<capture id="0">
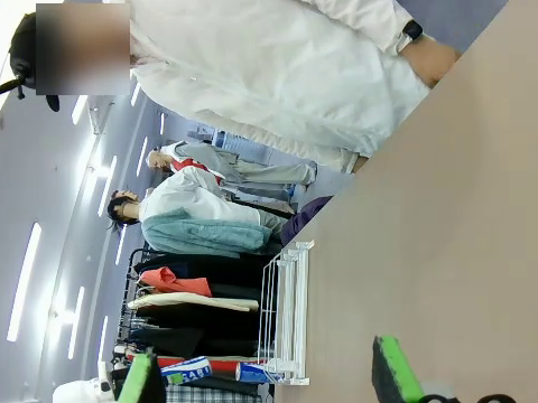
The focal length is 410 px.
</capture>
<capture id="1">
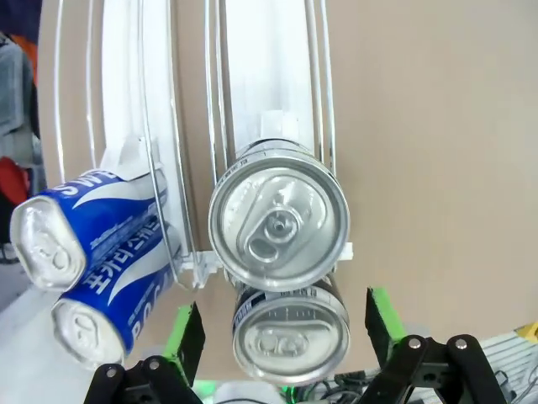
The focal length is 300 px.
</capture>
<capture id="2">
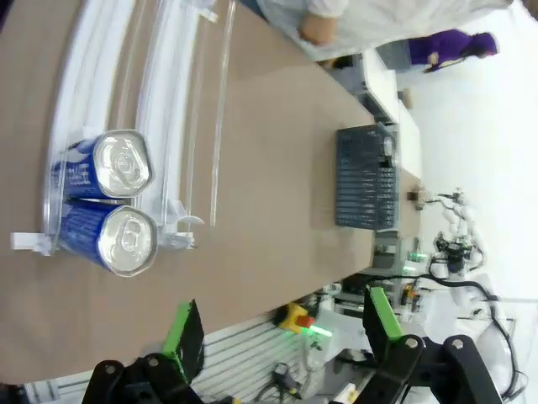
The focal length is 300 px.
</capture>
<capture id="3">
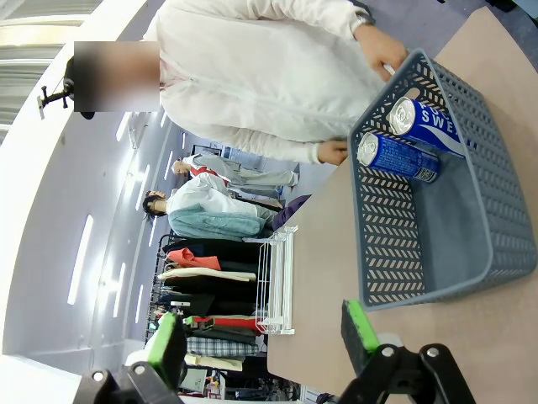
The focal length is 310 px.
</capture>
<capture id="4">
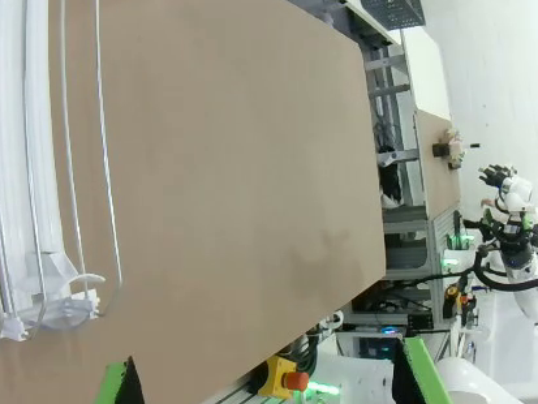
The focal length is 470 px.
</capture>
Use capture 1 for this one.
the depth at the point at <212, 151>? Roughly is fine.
24 centimeters
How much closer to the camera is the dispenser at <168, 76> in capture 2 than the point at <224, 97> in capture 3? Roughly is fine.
34 centimeters
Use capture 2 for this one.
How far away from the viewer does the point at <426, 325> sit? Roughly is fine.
237 centimeters
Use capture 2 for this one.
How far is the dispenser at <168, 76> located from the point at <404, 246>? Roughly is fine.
256 centimeters
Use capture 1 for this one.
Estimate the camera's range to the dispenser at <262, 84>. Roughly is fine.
23 centimeters
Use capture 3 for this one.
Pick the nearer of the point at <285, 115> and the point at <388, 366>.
the point at <388, 366>
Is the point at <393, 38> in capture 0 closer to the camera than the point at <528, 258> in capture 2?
yes
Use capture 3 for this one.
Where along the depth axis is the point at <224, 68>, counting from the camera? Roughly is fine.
66 centimeters
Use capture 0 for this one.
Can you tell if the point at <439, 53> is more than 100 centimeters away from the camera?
no
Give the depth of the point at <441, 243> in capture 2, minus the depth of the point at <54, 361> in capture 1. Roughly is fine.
-17 centimeters
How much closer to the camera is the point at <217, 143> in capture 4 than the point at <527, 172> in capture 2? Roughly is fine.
239 centimeters
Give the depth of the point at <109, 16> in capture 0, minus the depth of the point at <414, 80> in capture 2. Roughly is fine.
-323 centimeters
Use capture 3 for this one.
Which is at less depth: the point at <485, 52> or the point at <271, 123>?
the point at <485, 52>
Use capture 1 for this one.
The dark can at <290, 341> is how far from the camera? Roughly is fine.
13 centimeters
